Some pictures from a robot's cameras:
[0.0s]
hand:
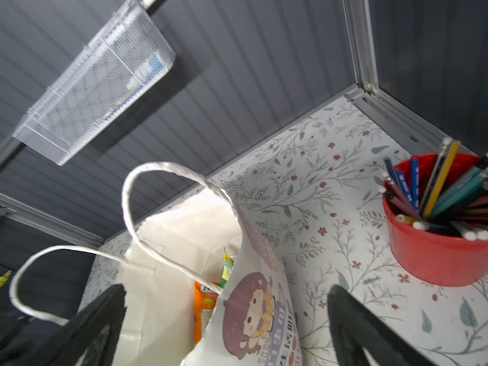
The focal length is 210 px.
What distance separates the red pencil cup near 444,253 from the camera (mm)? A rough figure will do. 242 millimeters
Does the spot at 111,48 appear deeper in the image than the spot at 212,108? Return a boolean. False
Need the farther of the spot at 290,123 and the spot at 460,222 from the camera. The spot at 290,123
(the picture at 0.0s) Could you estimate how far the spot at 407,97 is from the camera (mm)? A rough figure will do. 511 millimeters
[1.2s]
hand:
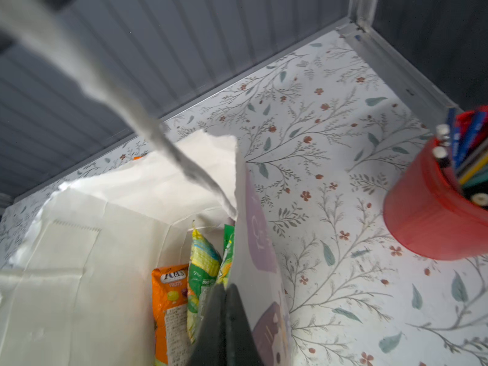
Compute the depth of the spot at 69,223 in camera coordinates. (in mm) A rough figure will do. 178 millimeters
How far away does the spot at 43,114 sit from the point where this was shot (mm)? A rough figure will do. 463 millimeters
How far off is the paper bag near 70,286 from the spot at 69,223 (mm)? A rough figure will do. 53 millimeters
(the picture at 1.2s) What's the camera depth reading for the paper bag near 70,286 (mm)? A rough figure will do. 174 millimeters
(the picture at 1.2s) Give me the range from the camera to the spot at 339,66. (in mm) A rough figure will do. 441 millimeters
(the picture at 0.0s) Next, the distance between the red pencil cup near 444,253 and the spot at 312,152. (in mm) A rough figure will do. 344 millimeters
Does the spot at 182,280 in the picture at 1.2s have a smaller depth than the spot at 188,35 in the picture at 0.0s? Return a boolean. True
